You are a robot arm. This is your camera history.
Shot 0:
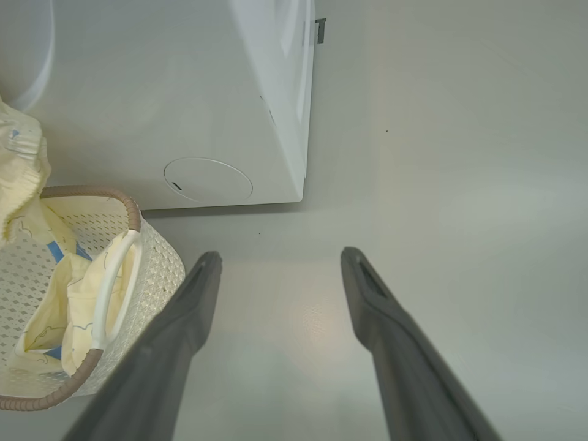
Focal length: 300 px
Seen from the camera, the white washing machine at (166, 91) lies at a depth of 234mm.
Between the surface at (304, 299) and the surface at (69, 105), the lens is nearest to the surface at (69, 105).
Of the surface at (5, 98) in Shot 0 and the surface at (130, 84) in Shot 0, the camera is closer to the surface at (130, 84) in Shot 0.
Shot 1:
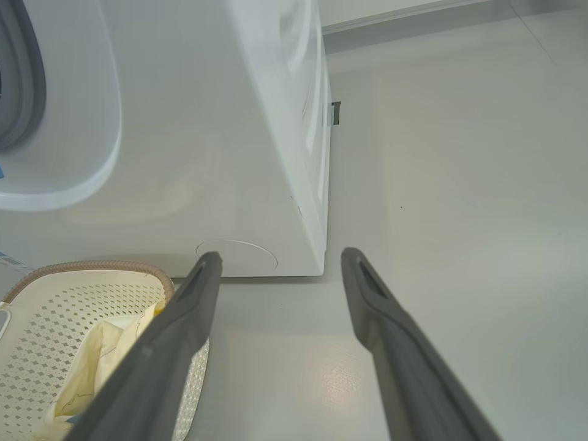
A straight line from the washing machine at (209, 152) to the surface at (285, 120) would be 67mm long.
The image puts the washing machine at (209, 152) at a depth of 234mm.
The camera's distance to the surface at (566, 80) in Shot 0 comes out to 409mm.
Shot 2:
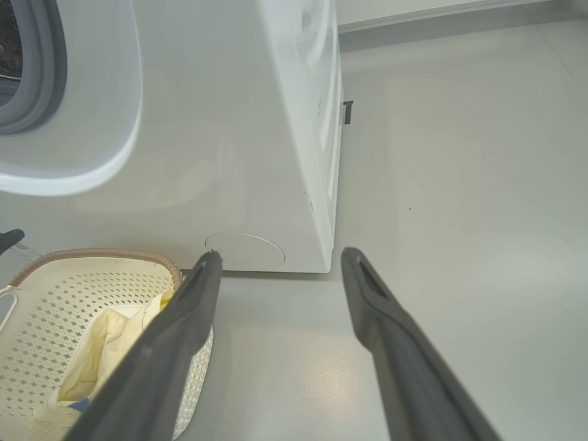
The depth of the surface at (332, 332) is 385mm.
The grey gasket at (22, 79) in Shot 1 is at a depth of 216mm.
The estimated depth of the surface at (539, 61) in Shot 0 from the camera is 433mm.
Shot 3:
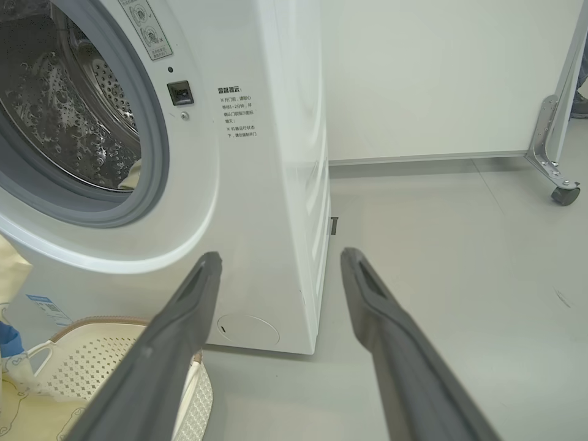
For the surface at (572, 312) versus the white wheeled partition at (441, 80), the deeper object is the white wheeled partition at (441, 80).
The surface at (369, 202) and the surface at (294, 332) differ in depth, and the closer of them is the surface at (294, 332).
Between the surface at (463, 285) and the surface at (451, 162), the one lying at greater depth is the surface at (451, 162).
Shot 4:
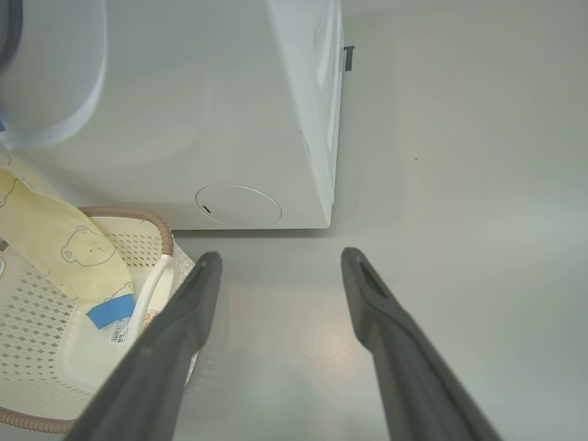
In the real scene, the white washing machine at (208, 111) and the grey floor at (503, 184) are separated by 371mm, point to point.
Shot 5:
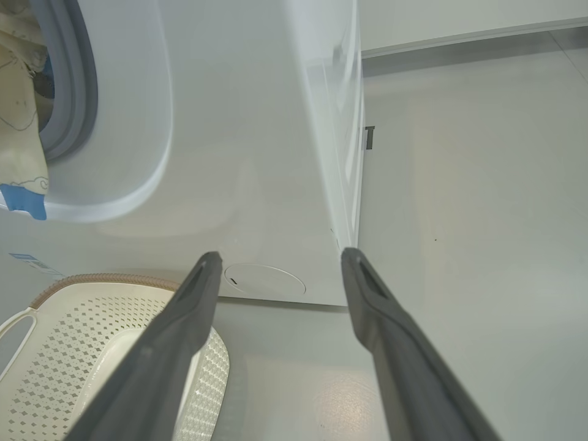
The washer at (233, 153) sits 213mm from the camera.
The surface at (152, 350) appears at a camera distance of 67mm.
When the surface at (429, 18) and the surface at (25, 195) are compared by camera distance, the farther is the surface at (429, 18).
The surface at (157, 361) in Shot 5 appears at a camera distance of 66mm.
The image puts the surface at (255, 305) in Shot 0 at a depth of 365mm.
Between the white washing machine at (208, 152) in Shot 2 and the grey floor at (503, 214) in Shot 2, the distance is 413mm.
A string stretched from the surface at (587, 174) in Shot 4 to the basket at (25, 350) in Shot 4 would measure 761mm.
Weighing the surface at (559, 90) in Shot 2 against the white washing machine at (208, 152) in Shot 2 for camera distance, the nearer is the white washing machine at (208, 152) in Shot 2.
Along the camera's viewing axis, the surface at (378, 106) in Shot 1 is 611mm out.
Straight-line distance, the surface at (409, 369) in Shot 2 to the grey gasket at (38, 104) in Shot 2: 342mm.
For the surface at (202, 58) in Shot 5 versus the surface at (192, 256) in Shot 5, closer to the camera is the surface at (202, 58) in Shot 5.
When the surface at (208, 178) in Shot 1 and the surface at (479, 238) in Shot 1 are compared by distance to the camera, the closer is the surface at (208, 178) in Shot 1.
